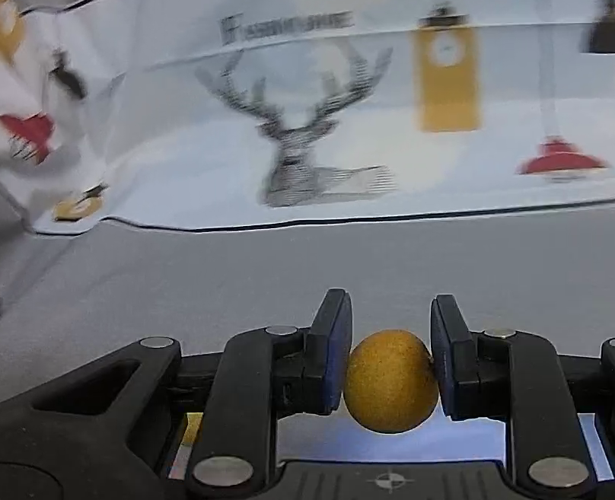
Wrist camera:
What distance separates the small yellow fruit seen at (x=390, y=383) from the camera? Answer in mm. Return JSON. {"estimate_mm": 121}
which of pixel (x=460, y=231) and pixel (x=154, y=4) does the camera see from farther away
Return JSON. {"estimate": "pixel (x=154, y=4)"}
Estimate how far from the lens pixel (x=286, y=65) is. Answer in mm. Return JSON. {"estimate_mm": 547}
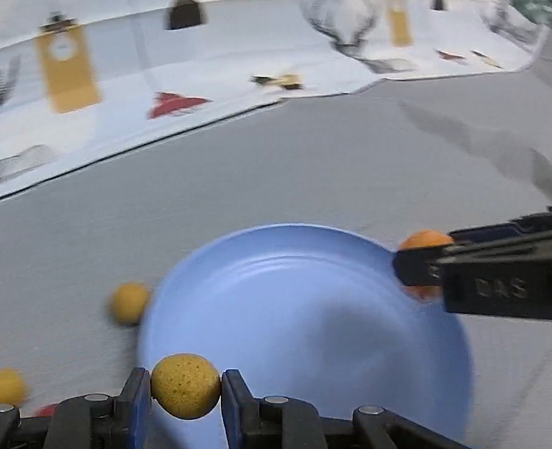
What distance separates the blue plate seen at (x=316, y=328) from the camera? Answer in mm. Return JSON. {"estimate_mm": 269}
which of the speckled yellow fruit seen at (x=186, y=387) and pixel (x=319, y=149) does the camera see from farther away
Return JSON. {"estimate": "pixel (x=319, y=149)"}
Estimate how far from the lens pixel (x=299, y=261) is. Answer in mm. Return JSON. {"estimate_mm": 307}
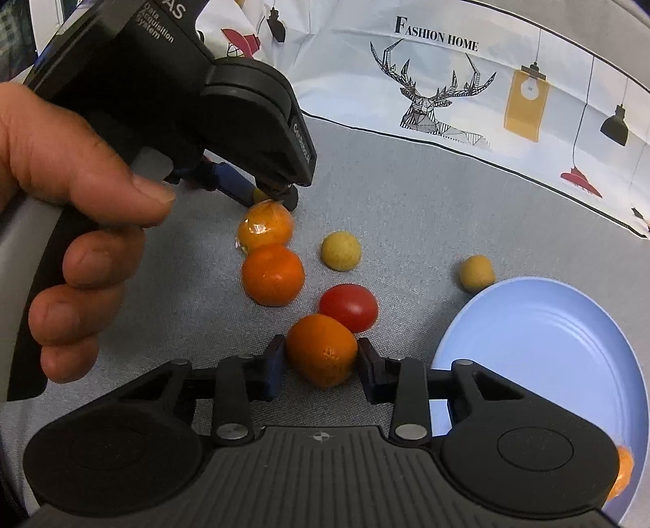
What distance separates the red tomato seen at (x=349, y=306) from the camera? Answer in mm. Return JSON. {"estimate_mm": 165}
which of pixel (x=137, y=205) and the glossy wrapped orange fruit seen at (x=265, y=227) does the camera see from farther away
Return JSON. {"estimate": "glossy wrapped orange fruit seen at (x=265, y=227)"}
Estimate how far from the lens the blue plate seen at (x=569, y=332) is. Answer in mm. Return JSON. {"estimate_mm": 164}
